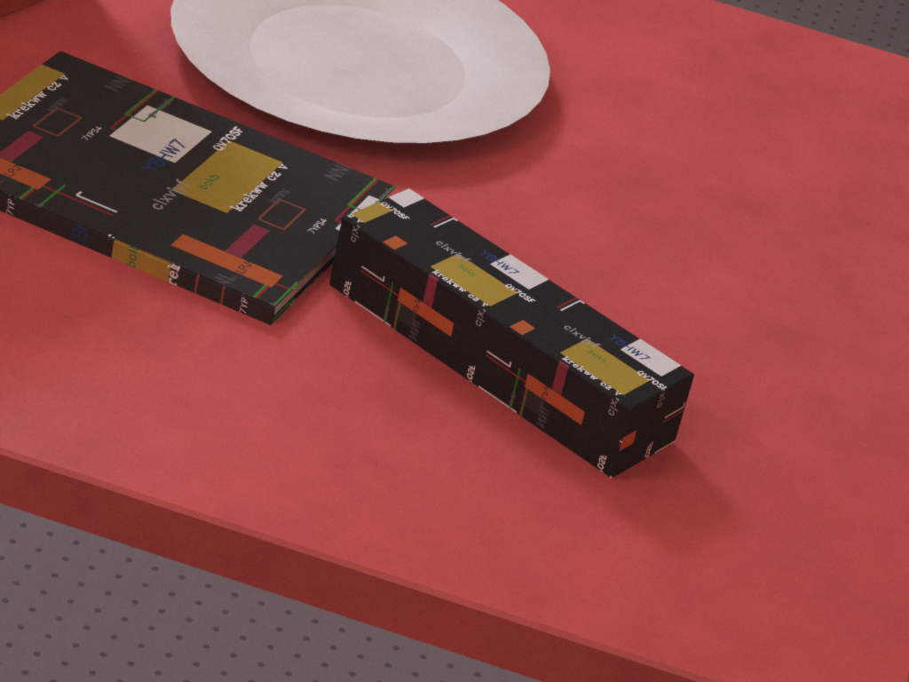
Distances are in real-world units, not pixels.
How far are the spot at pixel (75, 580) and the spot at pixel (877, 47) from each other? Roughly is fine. 5 feet
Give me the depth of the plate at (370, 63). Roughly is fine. 5 feet
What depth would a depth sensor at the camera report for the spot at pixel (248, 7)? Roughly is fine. 5 feet
